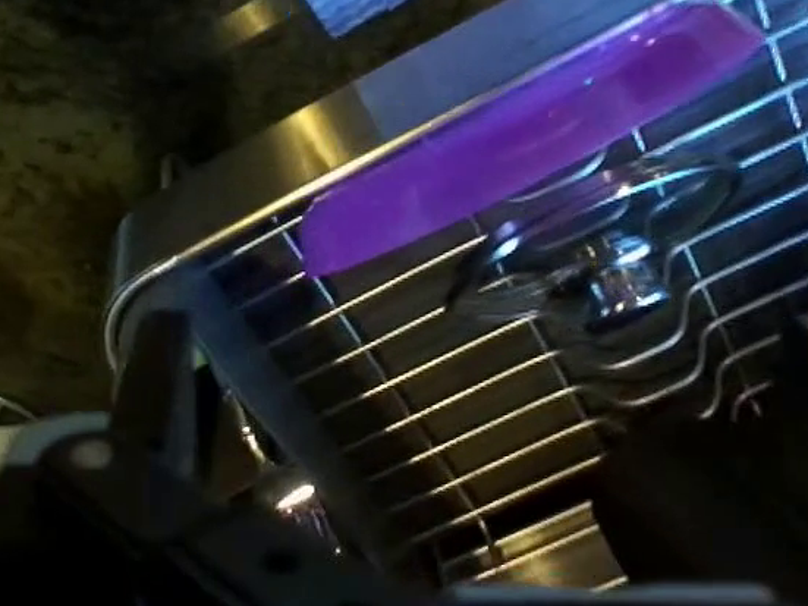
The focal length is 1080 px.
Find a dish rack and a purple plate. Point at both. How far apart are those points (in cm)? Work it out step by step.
Dish rack: pixel (446, 415), depth: about 61.9 cm
Purple plate: pixel (648, 63), depth: about 32.6 cm
Difference in the image plane: about 15.6 cm
Depth difference = 61.9 - 32.6 = 29.3 cm
Straight-line distance = sqrt(difference in the image plane^2 + depth difference^2) = sqrt(15.6^2 + 29.3^2) = 33.2 cm
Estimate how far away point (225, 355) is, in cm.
47.7
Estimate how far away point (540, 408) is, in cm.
62.2
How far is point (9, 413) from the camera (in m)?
0.651
